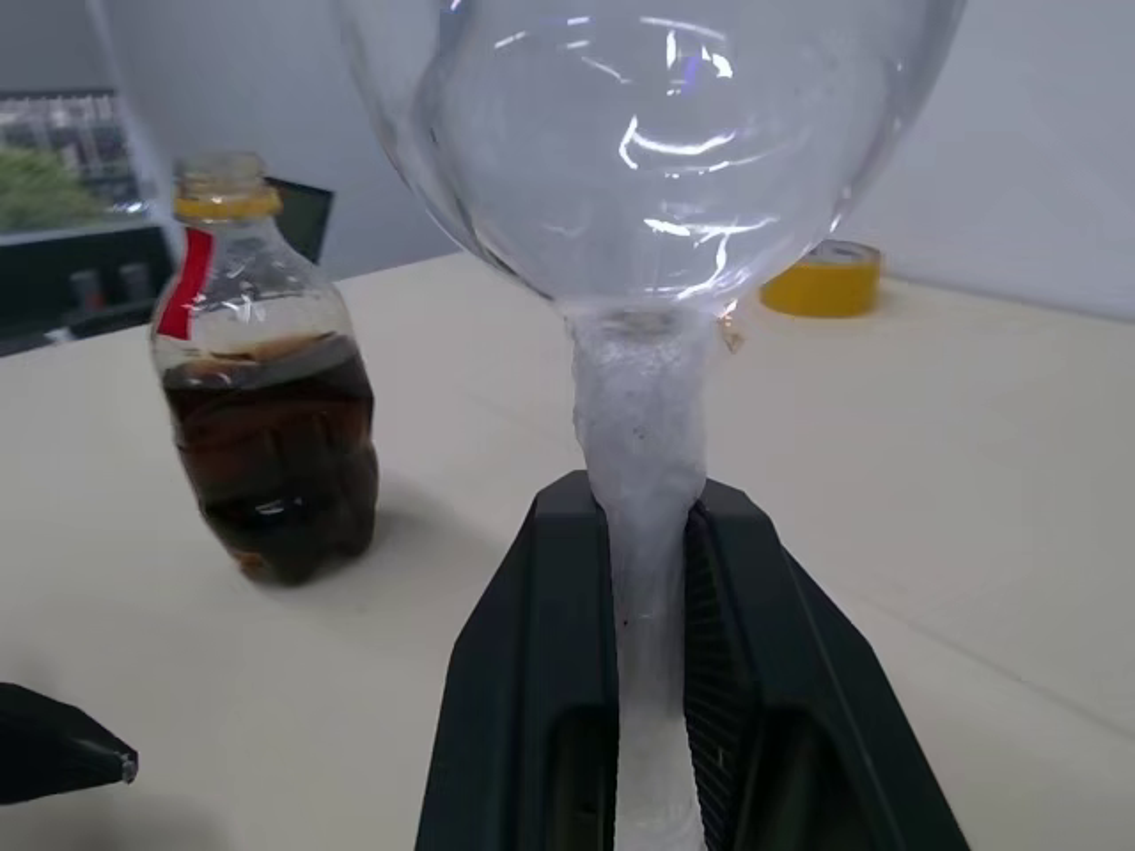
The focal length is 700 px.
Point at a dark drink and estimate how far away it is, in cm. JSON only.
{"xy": [270, 465], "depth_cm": 26.2}
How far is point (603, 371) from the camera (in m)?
0.082
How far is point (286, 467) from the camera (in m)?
0.265
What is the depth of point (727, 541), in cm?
7.4
